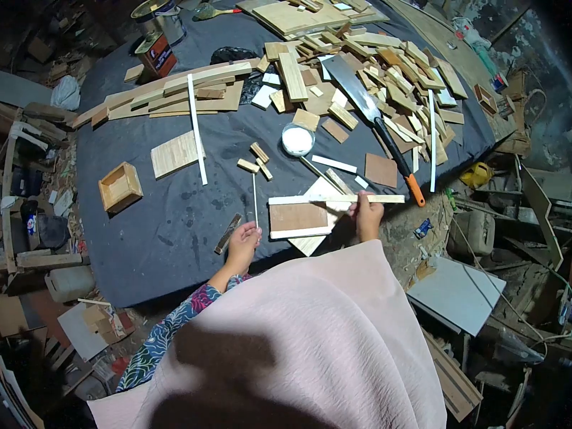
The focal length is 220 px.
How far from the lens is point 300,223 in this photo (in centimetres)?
56.1

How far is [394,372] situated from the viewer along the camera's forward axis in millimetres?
148

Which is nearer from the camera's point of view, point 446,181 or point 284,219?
point 284,219

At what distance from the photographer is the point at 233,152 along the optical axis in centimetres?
59.2

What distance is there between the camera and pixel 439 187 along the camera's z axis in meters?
1.429

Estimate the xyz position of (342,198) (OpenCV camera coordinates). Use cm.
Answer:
(13.5, -3.7, 51.1)

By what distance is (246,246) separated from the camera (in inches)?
17.64

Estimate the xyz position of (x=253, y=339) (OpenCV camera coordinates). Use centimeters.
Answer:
(-3.2, 13.3, 20.4)

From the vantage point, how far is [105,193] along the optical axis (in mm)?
512

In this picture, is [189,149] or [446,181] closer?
[189,149]

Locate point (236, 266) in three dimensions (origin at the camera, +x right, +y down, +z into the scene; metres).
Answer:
(-0.099, 0.105, 0.422)

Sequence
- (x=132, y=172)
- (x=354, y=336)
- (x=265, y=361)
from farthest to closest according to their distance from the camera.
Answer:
(x=132, y=172) > (x=354, y=336) > (x=265, y=361)

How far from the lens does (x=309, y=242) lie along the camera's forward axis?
1.860 feet

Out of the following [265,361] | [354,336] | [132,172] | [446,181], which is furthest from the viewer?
[446,181]

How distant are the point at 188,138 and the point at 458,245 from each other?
1733mm

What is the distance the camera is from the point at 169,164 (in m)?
0.562

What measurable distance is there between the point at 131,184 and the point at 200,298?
403mm

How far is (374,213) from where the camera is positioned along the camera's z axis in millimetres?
447

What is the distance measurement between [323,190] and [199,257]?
0.386 meters

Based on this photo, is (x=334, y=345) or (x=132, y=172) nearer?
(x=334, y=345)

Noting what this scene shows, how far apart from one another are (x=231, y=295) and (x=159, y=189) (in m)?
0.467

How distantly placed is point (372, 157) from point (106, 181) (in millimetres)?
827

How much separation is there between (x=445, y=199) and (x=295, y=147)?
1.507m
